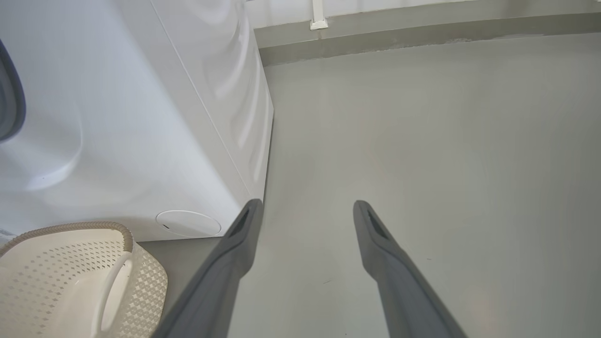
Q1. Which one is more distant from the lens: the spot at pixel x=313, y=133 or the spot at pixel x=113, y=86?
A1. spot at pixel x=313, y=133

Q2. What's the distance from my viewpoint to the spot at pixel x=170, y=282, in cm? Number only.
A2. 40.8

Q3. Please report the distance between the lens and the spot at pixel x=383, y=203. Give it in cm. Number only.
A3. 44.3

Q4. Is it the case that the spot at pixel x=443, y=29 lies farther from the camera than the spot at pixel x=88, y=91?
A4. Yep

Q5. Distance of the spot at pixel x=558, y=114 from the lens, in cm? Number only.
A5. 50.8

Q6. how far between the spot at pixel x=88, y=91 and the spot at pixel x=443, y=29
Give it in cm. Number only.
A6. 96.9

